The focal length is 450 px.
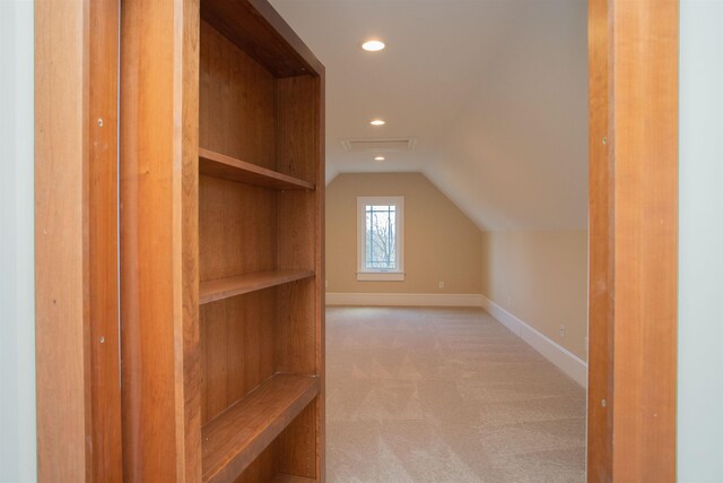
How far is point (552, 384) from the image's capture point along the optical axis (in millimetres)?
3654

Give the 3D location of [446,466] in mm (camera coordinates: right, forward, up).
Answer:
(448, 2367, -1182)

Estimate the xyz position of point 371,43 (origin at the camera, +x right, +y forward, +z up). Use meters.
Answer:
(0.05, 2.54, 1.12)

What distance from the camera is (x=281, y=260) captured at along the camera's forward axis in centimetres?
203

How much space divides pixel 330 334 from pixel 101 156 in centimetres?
474

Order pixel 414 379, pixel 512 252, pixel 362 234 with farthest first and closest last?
1. pixel 362 234
2. pixel 512 252
3. pixel 414 379

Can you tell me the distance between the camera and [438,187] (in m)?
7.53

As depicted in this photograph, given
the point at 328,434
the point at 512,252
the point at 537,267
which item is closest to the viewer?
the point at 328,434

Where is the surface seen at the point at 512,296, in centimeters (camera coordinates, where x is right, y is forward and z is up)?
(193, 578, -71)

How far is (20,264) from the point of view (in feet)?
3.03

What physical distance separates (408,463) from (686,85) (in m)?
2.16

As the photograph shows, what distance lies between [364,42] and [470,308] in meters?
5.60

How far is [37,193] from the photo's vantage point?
0.92 m

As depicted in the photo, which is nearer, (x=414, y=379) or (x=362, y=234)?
(x=414, y=379)

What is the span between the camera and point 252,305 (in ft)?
6.11

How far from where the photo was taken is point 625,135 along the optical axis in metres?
0.89

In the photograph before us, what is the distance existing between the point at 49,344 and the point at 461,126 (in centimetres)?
383

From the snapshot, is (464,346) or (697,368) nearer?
(697,368)

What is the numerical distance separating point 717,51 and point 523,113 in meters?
2.18

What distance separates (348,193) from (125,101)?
681 centimetres

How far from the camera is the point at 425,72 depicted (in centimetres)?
300

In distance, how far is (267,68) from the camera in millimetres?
1928

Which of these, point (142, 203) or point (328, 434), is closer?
point (142, 203)
